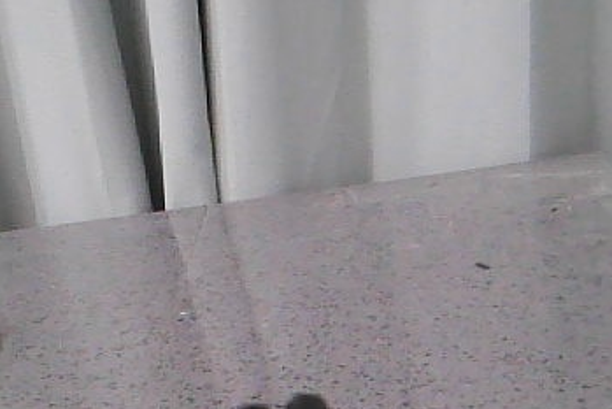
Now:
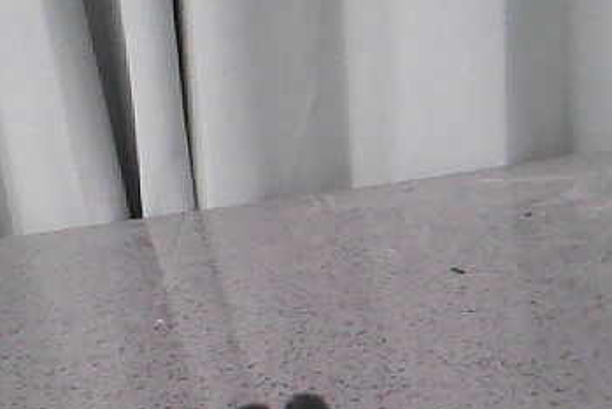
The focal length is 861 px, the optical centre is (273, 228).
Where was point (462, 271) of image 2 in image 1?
[487, 266]
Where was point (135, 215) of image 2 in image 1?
[158, 207]
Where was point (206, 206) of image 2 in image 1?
[228, 199]
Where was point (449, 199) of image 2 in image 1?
[473, 193]
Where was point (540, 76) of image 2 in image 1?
[567, 70]
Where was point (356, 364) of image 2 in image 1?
[380, 358]
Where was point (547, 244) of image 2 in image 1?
[573, 240]
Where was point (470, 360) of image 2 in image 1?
[496, 356]
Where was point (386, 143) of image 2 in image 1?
[409, 137]
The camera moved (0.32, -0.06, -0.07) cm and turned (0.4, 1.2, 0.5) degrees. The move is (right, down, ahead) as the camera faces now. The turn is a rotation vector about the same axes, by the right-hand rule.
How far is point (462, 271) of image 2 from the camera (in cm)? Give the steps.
Same point in image 1: (487, 266)
Lens distortion: small
Without the rotation = (487, 266) rotated by (-0.4, -1.2, -0.5) degrees = (468, 270)
Shift in x = 468 - 462 = 6 px, too small to triangulate
Depth ≈ 47.2 cm
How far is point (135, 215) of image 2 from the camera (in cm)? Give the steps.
Same point in image 1: (158, 207)
Lens distortion: small
Without the rotation = (158, 207) rotated by (-0.4, -1.2, -0.5) degrees = (139, 214)
Shift in x = 139 - 135 = 4 px, too small to triangulate
Depth ≈ 68.1 cm
